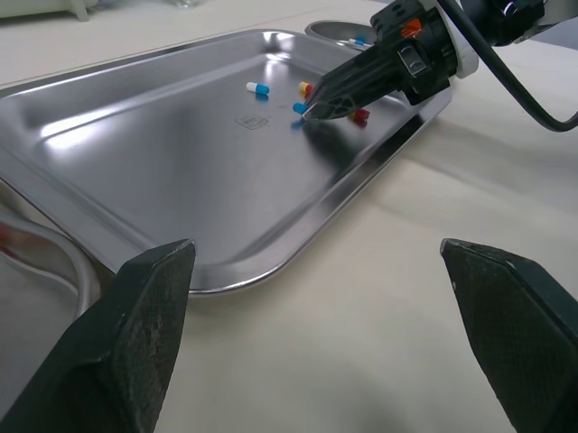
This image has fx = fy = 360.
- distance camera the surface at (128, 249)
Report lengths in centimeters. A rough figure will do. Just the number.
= 13
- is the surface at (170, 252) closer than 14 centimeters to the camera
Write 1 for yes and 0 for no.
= 1
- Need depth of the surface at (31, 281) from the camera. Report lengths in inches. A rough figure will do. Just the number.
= 5
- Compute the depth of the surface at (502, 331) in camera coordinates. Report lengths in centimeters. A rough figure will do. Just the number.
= 7
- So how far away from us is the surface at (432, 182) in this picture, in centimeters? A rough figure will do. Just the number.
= 23
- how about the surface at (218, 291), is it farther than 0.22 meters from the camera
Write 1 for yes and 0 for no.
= 0
